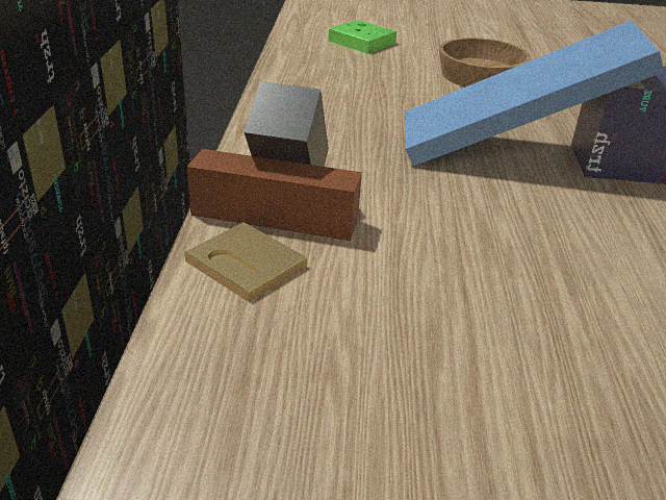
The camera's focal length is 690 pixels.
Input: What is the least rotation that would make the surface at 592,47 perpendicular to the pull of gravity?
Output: 29°
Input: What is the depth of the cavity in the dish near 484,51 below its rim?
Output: 2.3 centimetres
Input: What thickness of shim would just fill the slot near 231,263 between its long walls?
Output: 1.7 centimetres
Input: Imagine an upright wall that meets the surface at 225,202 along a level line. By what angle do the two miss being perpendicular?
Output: 90°
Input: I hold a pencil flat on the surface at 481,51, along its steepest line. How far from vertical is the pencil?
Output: 14°
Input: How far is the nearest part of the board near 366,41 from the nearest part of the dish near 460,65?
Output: 8.9 centimetres
